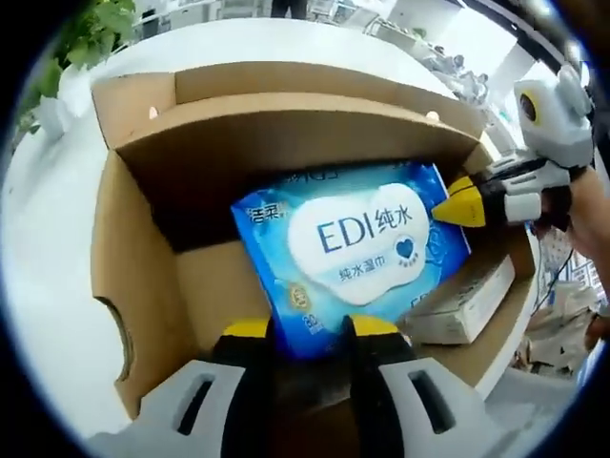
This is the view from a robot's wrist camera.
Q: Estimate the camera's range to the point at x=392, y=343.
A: 7.1 cm.
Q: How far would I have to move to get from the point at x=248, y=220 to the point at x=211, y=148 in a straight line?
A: 4.7 cm.
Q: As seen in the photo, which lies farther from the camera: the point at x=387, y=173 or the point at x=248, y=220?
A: The point at x=387, y=173.
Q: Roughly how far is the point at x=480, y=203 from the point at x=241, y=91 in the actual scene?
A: 24.6 cm.
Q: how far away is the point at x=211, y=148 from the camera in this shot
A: 8.1 cm.
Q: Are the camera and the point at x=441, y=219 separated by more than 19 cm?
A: No.
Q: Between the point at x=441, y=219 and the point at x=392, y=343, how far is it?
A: 11.1 cm.
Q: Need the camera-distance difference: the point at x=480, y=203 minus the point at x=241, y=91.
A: -6.7 cm.
